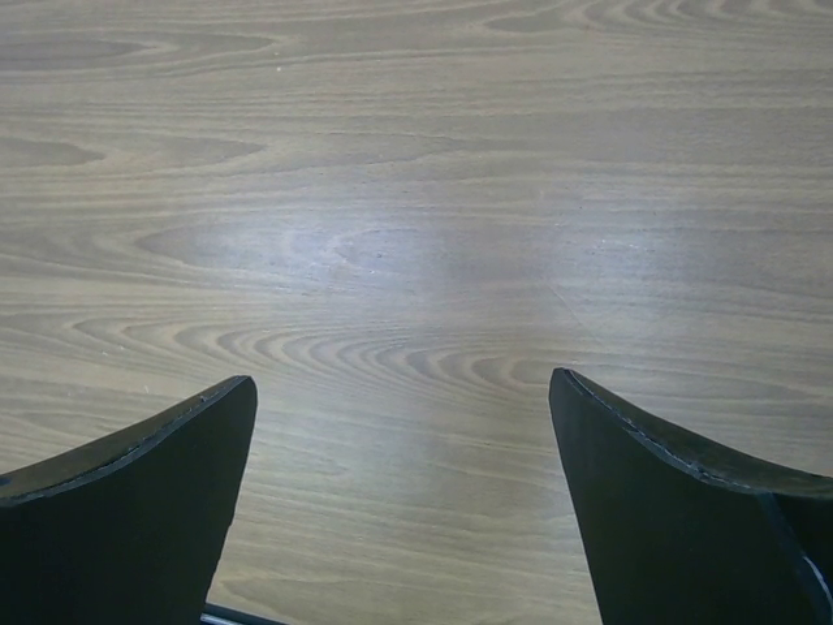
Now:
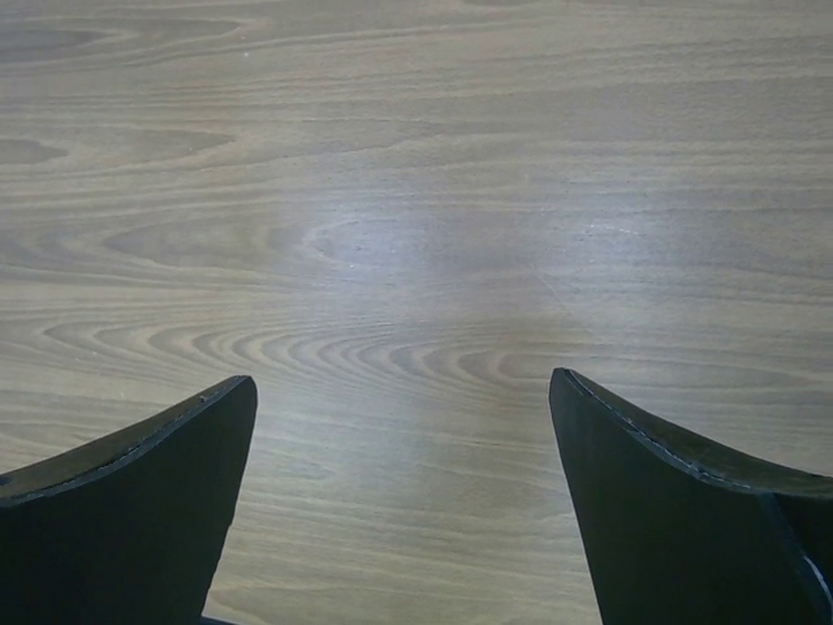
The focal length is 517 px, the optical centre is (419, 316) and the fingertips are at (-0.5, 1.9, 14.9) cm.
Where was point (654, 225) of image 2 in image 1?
[662, 242]
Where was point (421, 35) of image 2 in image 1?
[445, 57]
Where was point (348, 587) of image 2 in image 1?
[358, 581]
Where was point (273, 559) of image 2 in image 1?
[287, 551]
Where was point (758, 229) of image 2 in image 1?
[761, 249]
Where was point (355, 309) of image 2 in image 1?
[375, 313]
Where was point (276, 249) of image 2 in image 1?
[301, 254]
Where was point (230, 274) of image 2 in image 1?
[256, 276]
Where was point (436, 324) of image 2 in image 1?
[452, 330]
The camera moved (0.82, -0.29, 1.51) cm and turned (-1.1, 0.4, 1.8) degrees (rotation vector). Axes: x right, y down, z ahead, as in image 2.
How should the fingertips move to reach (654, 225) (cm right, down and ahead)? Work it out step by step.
In image 1: (662, 242)
Lens distortion: small
Corrected for the turn = (662, 242) rotated by (1.1, -0.4, -1.8) degrees = (656, 225)
Shift in x = 656 - 654 = 2 px, too small to triangulate
Estimated depth ≈ 27.5 cm
Right of the camera = (x - centre x) * depth / focal length = (654 - 419) * 27.5 / 517 = 12.5 cm
Down from the camera = (y - centre y) * depth / focal length = (225 - 316) * 27.5 / 517 = -4.8 cm
From the fingertips = (right, down, depth) - fingertips = (12.5, -4.8, 27.5) - (-0.5, 1.9, 14.9) = (13.0, -6.7, 12.6) cm
Between the fingers? no
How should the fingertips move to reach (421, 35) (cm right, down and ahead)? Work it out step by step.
In image 1: (445, 57)
Lens distortion: small, but the shift is too small to rely on once the turn is undone
Estimated depth ≈ 30.1 cm
Right of the camera = (x - centre x) * depth / focal length = (421 - 419) * 30.1 / 517 = 0.1 cm
Down from the camera = (y - centre y) * depth / focal length = (35 - 316) * 30.1 / 517 = -16.4 cm
From the fingertips = (right, down, depth) - fingertips = (0.1, -16.4, 30.1) - (-0.5, 1.9, 14.9) = (0.6, -18.3, 15.2) cm
Between the fingers? no
